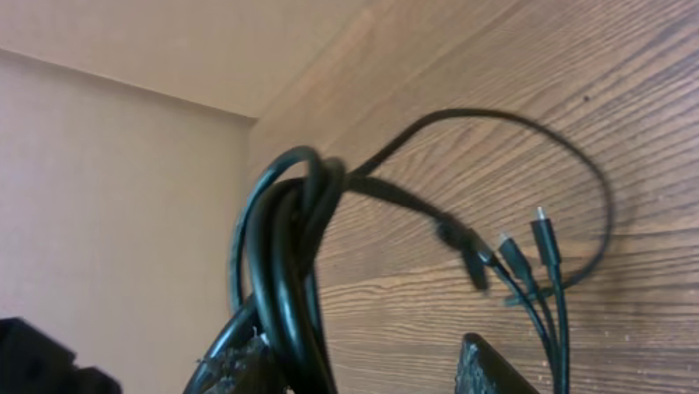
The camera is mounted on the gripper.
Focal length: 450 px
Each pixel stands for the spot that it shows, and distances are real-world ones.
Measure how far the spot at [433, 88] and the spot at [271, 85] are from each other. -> 45.9 cm
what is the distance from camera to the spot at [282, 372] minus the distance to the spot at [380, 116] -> -46.9 cm
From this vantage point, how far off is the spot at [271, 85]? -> 85.5 cm
